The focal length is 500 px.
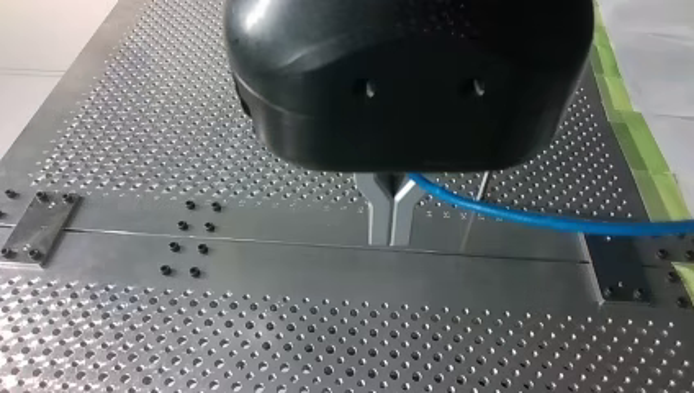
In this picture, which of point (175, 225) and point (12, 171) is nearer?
point (175, 225)

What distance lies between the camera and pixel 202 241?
545 mm

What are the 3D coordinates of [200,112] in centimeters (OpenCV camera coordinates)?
(-21.0, -13.8, 68.9)

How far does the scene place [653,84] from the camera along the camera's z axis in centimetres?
75.4

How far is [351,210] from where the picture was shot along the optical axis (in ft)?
1.897

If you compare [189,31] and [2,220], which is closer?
[2,220]

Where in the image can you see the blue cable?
(524, 218)

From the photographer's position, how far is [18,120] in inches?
67.04

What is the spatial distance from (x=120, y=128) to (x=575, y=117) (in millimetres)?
620

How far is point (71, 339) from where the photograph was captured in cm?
46.9

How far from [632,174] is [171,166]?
0.575 meters

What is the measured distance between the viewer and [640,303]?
50.3 centimetres

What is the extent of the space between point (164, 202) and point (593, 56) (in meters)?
0.680

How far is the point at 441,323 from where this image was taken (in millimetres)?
486

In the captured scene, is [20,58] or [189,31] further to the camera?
[20,58]

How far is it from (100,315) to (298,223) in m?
0.218

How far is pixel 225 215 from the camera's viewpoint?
57.0 centimetres

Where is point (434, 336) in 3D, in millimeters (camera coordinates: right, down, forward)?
(79, 119, 477)
